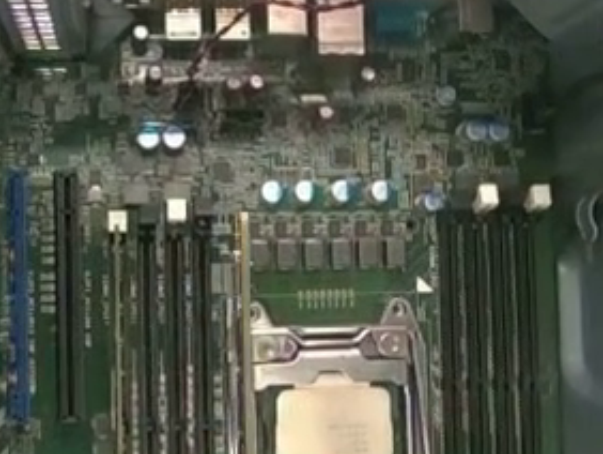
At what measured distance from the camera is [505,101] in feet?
1.12

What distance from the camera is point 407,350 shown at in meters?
0.33

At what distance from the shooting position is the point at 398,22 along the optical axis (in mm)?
330

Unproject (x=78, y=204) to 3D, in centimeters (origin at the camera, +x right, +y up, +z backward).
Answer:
(-8.0, 0.8, -29.9)

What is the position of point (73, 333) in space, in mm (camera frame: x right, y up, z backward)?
(-82, -38, -298)

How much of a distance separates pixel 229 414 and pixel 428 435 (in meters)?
0.08

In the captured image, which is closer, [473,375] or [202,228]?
[202,228]

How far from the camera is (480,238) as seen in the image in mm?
333

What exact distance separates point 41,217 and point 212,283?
68 mm

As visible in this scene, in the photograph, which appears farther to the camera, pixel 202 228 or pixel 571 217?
pixel 571 217

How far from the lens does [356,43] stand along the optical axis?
30.1 centimetres

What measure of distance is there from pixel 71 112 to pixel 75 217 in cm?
4.0

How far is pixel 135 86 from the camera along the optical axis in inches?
12.36

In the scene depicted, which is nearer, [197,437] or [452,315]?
[197,437]

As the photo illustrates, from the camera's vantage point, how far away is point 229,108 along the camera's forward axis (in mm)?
317

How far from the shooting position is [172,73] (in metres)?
0.31

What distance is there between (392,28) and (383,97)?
0.03m
